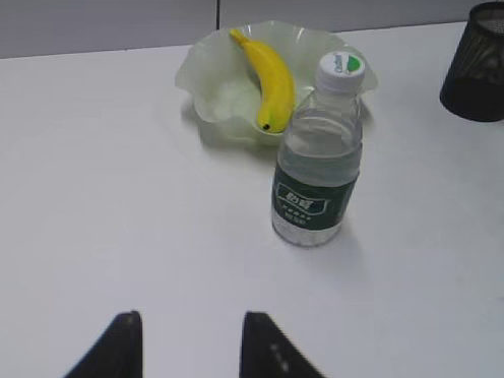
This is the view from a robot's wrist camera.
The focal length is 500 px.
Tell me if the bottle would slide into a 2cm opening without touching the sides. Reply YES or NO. NO
